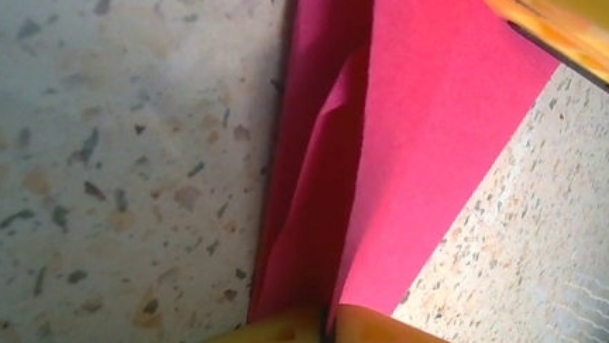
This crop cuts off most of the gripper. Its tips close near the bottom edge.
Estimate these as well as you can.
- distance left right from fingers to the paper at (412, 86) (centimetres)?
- About 1.3 cm right, I think.
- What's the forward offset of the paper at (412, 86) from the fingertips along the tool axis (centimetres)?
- 1.2 cm forward.
